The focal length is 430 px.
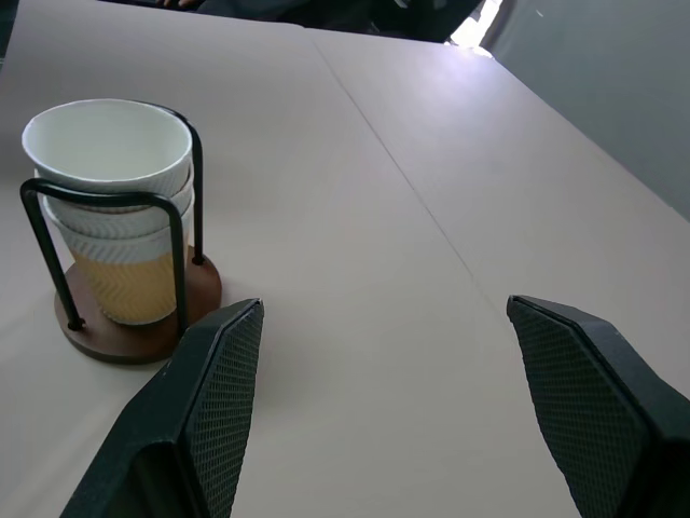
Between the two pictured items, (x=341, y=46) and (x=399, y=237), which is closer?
(x=399, y=237)

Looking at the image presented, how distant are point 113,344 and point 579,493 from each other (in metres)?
0.24

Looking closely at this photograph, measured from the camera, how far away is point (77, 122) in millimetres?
207

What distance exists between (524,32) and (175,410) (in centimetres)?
119.6

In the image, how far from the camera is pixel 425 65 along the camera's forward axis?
0.72 metres

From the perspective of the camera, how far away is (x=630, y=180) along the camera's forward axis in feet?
2.02

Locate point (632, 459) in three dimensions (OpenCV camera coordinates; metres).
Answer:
(0.043, 0.029, 0.061)

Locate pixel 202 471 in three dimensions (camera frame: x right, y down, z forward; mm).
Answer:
(-21, 32, 63)

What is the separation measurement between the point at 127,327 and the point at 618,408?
0.846ft

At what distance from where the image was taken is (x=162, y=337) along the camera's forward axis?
0.26 m

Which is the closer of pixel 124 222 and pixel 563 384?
pixel 563 384

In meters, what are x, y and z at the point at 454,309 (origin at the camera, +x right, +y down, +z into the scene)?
(0.093, 0.041, 0.344)

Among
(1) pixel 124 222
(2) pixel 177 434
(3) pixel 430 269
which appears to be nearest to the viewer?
(2) pixel 177 434

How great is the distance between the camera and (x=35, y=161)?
180 mm

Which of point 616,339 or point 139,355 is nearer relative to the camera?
point 616,339

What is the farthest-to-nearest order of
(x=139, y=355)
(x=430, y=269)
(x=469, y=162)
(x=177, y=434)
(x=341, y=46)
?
(x=341, y=46) > (x=469, y=162) > (x=430, y=269) > (x=139, y=355) > (x=177, y=434)

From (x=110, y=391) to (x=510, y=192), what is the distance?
443 mm

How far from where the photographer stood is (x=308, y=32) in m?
0.69

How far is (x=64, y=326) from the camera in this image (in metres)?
0.25

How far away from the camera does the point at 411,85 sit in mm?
644

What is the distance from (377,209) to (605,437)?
1.151 feet

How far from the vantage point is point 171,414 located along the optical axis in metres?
0.06

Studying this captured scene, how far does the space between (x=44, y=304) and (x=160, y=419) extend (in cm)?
25.2
